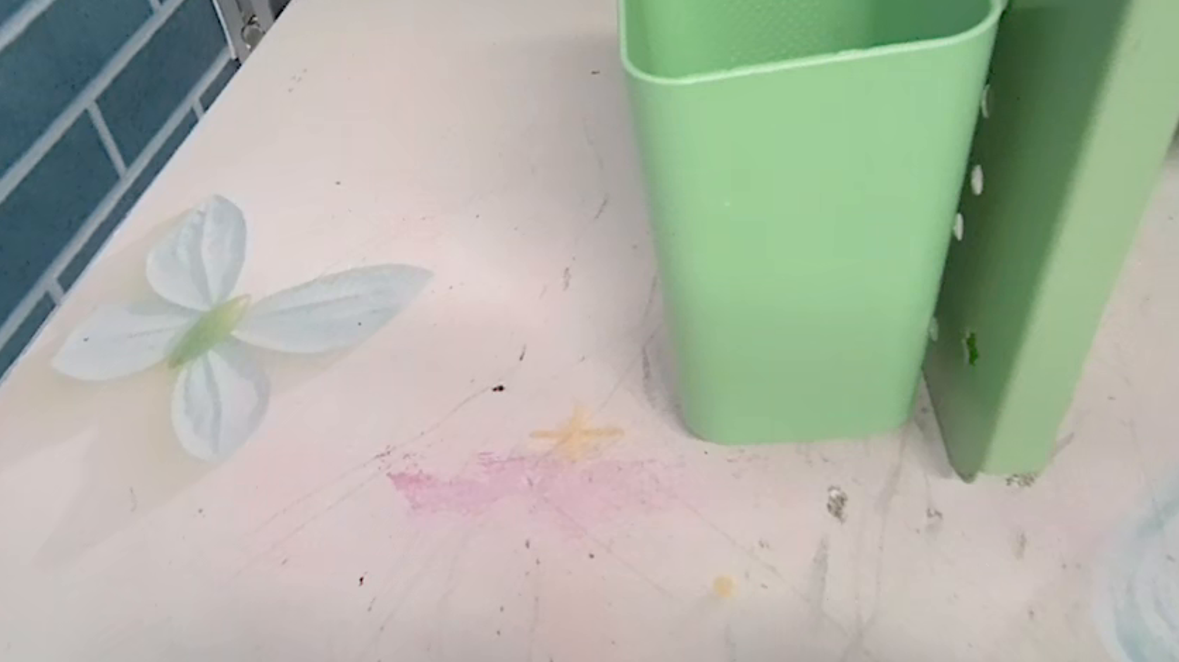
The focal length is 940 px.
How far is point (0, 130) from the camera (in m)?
0.377
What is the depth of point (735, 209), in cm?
17.9
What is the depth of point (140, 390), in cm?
29.0
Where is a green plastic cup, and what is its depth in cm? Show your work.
Pixel: (795, 134)
Endpoints: (642, 163), (978, 108)
Size in the image = √((978 − 642)² + (163 − 108)²) = 340 px
Physical size ≈ 5.8 cm
Distance = focal length × physical size / size in the image = 940 × 5.8 / 340 = 16.0 cm
